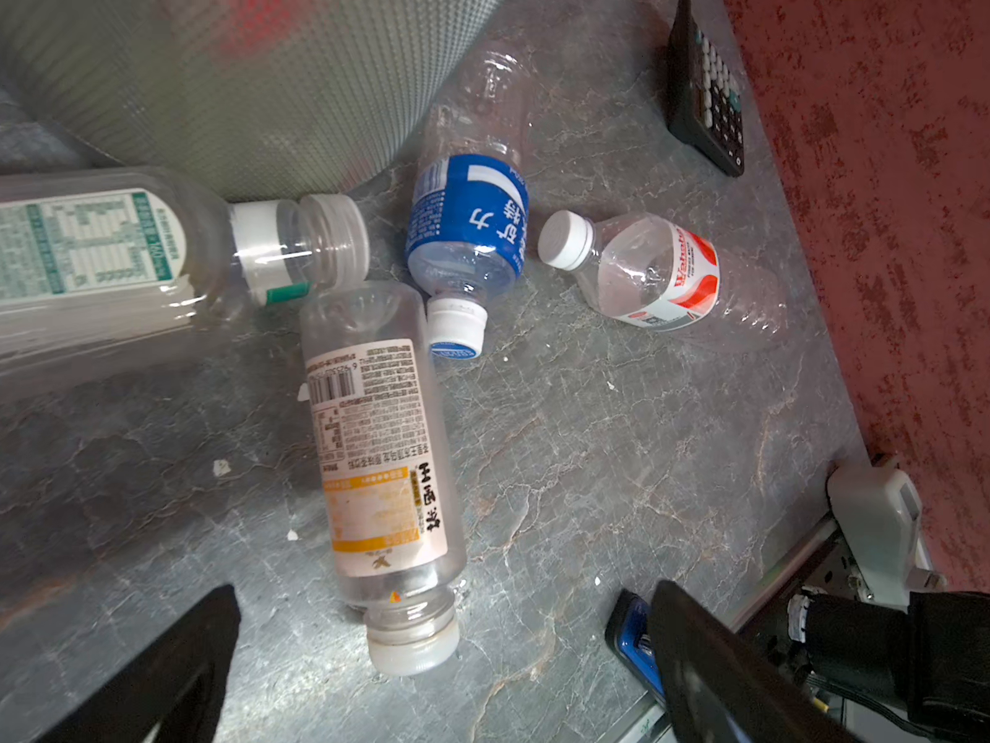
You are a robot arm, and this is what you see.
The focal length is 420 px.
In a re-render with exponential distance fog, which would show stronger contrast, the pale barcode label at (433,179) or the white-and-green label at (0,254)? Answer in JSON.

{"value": "the white-and-green label"}

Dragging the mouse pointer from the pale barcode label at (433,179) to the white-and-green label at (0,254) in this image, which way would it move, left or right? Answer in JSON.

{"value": "left"}

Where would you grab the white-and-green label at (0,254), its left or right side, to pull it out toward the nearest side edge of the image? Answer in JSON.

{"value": "left"}

